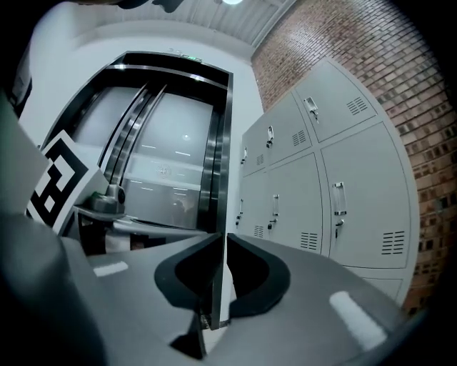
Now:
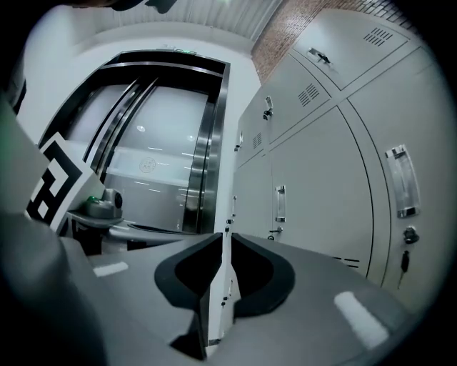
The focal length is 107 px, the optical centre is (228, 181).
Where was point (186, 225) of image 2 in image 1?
[199, 223]
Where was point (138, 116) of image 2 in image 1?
[149, 123]
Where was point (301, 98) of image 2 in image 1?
[294, 139]
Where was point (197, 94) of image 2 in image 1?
[204, 103]
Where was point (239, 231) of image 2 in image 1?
[246, 224]
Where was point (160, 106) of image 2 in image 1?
[170, 113]
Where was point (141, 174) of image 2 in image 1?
[158, 179]
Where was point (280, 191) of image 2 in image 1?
[276, 197]
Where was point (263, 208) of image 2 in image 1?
[264, 207]
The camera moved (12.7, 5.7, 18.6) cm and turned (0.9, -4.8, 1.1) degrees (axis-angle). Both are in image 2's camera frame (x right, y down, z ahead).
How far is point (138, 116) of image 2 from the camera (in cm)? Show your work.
Match in image 1: (149, 123)
Lens distortion: too large to triangulate
Depth ≈ 77.1 cm
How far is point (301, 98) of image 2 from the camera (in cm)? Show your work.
Match in image 1: (294, 139)
Lens distortion: too large to triangulate
Depth ≈ 25.3 cm
